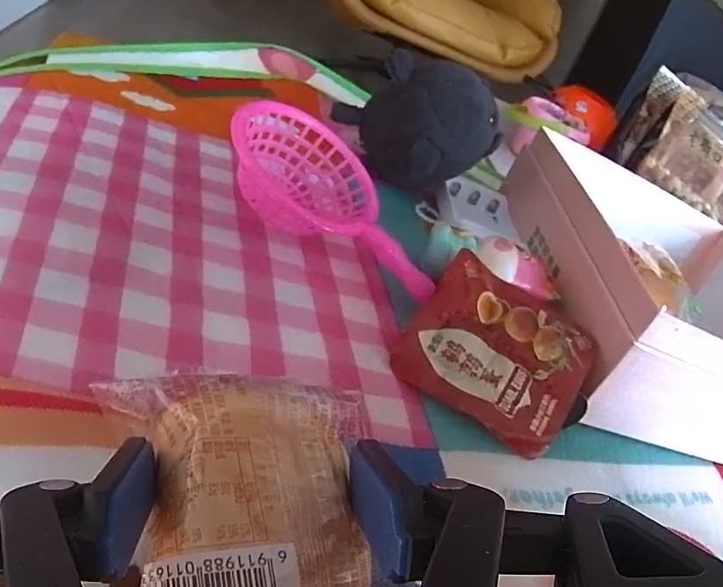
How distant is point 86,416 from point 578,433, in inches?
Best guess: 8.3 in.
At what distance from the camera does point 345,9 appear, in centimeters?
Close to 171.8 cm.
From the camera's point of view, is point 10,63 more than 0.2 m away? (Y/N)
Y
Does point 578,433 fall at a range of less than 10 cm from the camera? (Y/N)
N
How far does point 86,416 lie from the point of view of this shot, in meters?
Close to 0.177 m.
